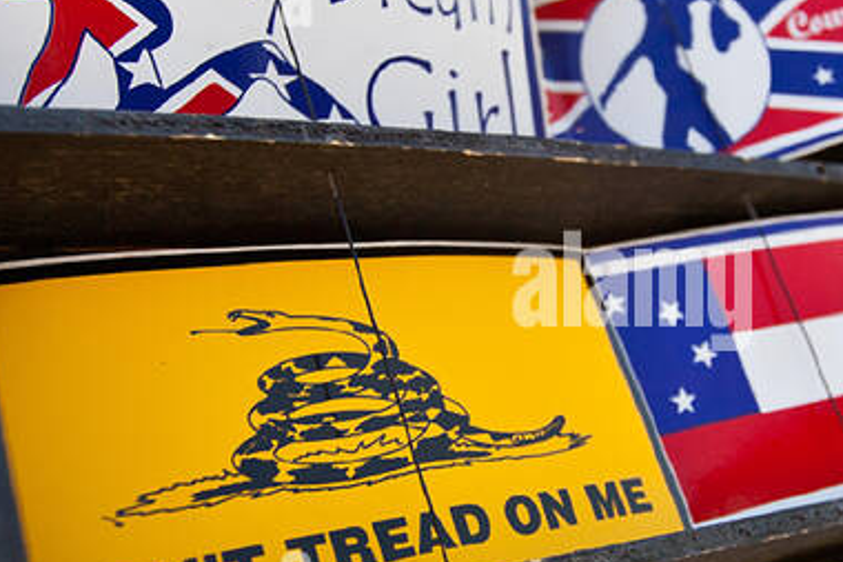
Query: Depth estimate for the yellow gadsden flag sticker at pixel (298, 434), please. (Unit: cm) Roughly is fine.
Result: Estimated at 33 cm.
